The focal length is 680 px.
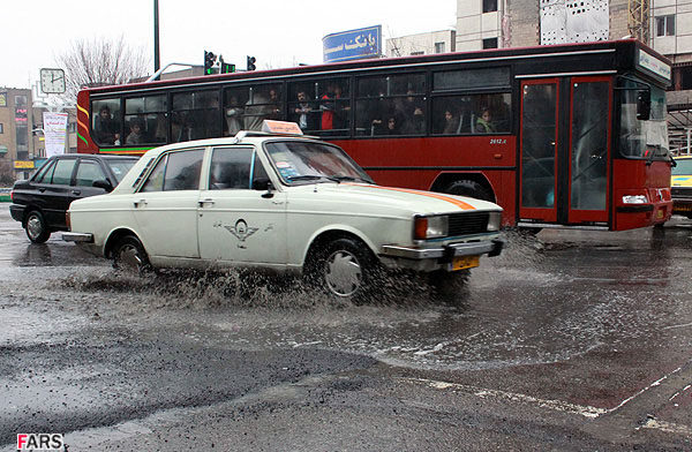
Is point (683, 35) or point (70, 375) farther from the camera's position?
point (683, 35)

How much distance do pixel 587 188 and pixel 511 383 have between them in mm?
7405

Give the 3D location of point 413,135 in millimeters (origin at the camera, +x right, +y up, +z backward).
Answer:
(1181, 1585, -11992)

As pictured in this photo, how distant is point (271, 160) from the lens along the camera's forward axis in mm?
6977

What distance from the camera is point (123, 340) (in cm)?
525

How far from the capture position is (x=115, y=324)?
19.1ft

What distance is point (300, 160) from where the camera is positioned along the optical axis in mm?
7199

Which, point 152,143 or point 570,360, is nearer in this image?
point 570,360

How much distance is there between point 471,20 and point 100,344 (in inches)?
1465

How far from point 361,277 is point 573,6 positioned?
2906cm

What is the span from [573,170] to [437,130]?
236 cm

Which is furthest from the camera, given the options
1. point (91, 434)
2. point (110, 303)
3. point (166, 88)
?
point (166, 88)

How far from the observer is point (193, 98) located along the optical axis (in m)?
14.6

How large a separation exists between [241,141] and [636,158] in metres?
6.59

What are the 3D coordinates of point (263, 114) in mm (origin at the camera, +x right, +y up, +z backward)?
(-1642, 2215, -13633)

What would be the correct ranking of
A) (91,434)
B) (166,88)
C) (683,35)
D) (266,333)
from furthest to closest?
1. (683,35)
2. (166,88)
3. (266,333)
4. (91,434)

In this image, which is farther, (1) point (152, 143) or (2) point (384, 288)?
(1) point (152, 143)

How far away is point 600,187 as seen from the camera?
10.7 m

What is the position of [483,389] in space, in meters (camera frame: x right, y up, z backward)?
(0.80, -0.94, -3.96)

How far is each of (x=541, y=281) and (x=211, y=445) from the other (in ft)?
18.1

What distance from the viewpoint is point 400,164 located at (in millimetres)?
12109

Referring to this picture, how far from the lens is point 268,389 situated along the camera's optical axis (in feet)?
13.1

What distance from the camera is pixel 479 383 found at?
4070mm
